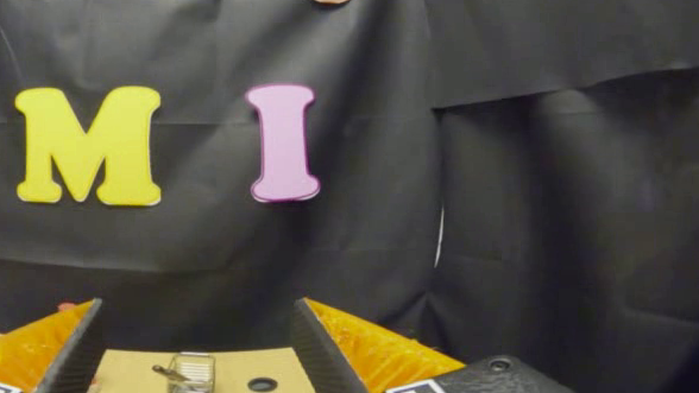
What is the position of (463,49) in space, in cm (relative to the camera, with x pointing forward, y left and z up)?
(85.1, -30.7, 38.2)

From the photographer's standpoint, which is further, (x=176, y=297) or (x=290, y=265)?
(x=290, y=265)

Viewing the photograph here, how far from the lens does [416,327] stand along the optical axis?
1.047m

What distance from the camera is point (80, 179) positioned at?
0.700 metres

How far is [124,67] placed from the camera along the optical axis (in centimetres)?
70.0

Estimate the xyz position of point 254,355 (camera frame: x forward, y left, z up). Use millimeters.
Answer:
(762, 170, -408)

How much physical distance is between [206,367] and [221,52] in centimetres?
76.9

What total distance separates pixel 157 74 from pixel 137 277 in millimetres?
550

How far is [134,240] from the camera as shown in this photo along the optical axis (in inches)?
30.06

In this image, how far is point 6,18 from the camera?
1.763 ft

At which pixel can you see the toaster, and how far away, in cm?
(190, 382), 52.3 cm

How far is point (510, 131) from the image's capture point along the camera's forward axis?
0.793 metres

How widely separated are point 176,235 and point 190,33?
1.800 ft

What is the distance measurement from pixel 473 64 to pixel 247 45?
548mm

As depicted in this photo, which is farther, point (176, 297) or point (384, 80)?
point (384, 80)

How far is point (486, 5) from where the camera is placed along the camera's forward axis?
0.752 m

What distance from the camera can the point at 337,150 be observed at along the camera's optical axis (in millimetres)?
921

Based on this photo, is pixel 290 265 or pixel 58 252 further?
pixel 290 265
